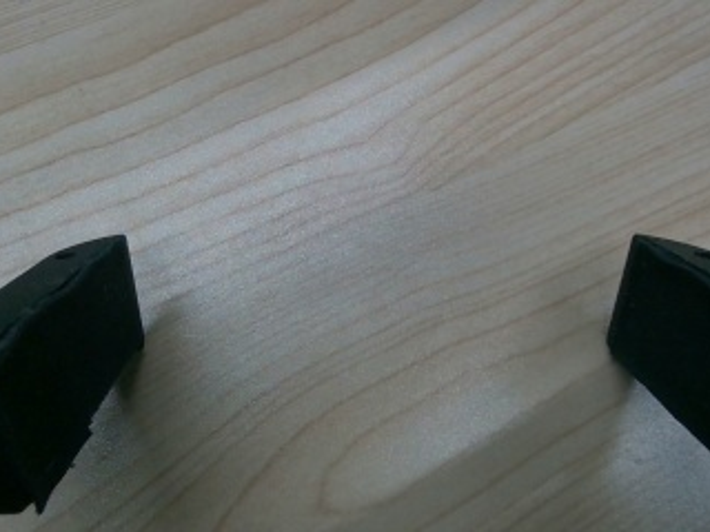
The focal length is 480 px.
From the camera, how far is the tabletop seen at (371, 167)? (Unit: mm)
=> It's roughly 112 mm from the lens.
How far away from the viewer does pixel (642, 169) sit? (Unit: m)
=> 0.114 m from the camera.
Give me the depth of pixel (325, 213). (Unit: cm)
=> 10.8 cm from the camera.
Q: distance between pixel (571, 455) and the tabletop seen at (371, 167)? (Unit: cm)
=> My estimate is 7.2 cm.
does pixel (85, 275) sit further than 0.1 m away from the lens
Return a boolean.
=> false
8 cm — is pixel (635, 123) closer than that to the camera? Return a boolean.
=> false
